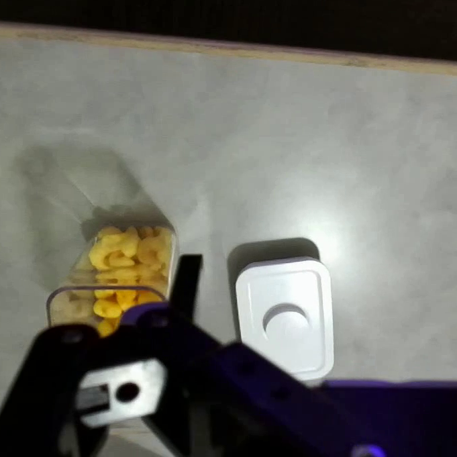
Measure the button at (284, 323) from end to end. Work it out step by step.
Actual size: about 5.1 cm
Edges: (263, 329), (306, 318)
Size in pixels = sqrt((306 - 263)^2 + (329 - 318)^2) = 44 px
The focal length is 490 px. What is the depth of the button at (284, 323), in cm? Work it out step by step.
Distance = focal length * actual size / size in pixels = 490 * 5.1 / 44 = 56.8 cm
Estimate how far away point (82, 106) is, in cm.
48.9
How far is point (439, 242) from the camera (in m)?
0.569
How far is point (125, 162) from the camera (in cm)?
51.3
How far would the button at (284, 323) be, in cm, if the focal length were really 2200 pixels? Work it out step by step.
Distance = focal length * actual size / size in pixels = 2200 * 5.1 / 44 = 255.0 cm
